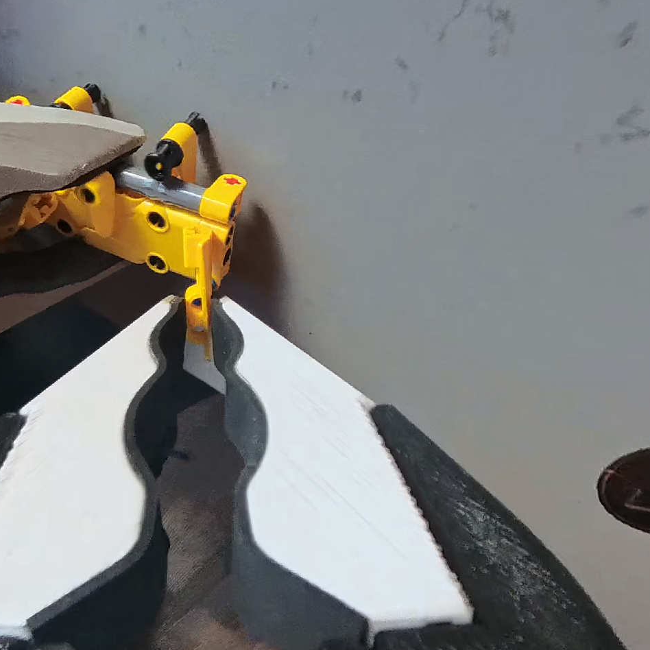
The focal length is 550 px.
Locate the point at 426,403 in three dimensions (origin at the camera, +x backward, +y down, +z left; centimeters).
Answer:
(-18.0, 2.5, -2.8)

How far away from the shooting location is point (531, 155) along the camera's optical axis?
138mm

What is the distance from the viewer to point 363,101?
13.8cm

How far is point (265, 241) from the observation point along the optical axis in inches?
6.42

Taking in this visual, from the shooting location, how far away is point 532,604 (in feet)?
0.23

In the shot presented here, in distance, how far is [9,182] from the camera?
0.391 feet

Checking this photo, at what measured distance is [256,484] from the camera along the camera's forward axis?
0.08 metres

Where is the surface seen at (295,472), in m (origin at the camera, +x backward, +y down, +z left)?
(-0.083, 0.023, 0.005)

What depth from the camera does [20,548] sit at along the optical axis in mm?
62

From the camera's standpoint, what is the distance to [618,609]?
0.676ft

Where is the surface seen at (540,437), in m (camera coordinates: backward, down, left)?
(-0.177, 0.033, -0.059)

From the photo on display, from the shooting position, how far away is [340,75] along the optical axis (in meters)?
0.14
